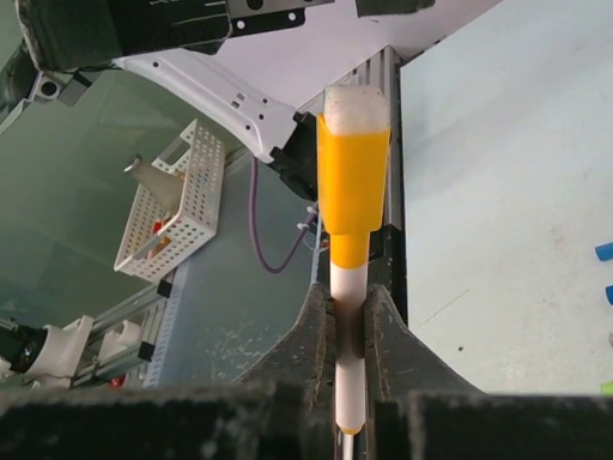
how far is the spot at pixel (145, 164) from the spot at pixel (371, 191) in real life
In mm, please. A rough figure will do. Approx. 911 mm
the depth at the spot at pixel (371, 191)? In mm, please. A rough figure will do. Approx. 104 mm
Tell me how far into the scene the spot at pixel (220, 189) sits, measured from the camera. In mm, please. A rough figure will do. Approx. 1029 mm
depth of the spot at pixel (192, 434)
In mm, please. A rough figure will do. Approx. 34 mm
What's the distance from my viewpoint to the spot at pixel (145, 164)? In mm, please. A rough figure will do. Approx. 957 mm
